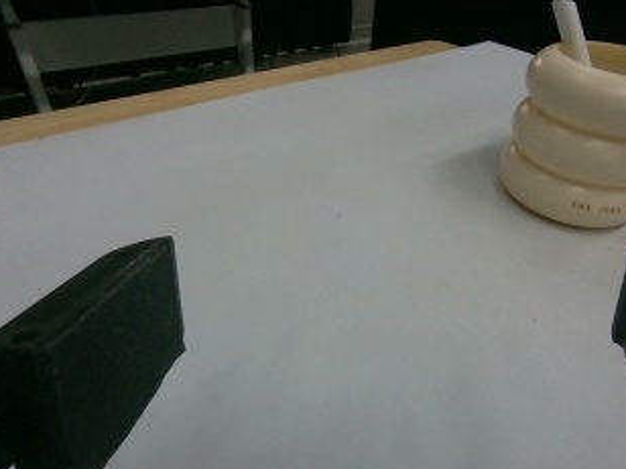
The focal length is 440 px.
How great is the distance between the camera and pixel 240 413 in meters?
0.183

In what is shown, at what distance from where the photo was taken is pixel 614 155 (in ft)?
0.798

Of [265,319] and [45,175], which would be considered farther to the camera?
[45,175]

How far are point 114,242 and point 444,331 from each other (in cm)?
19.2

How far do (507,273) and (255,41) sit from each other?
237.0 centimetres

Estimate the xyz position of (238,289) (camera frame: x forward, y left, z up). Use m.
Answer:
(0.237, 0.038, -0.029)

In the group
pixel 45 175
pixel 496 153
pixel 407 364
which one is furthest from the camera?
pixel 496 153

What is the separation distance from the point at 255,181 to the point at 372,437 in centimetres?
20.0

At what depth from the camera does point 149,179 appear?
0.319 meters

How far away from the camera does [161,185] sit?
1.028 ft

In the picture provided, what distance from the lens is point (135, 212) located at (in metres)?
0.289

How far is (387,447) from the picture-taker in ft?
0.558

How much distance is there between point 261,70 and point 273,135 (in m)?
2.082

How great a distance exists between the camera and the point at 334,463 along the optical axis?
0.545ft

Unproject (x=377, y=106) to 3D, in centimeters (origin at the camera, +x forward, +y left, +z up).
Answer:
(43.6, -6.4, 12.7)

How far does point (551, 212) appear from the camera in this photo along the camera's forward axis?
10.93 inches

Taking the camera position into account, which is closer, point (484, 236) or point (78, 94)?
point (484, 236)

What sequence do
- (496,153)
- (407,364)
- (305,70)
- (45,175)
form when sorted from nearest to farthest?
(407,364), (45,175), (496,153), (305,70)

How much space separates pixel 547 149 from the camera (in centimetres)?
26.4

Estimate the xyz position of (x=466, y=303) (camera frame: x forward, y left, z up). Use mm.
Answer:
(230, -82, -37)

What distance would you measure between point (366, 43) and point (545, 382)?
8.946 ft

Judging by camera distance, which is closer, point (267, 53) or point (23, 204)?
point (23, 204)

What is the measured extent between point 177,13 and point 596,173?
5.654 ft
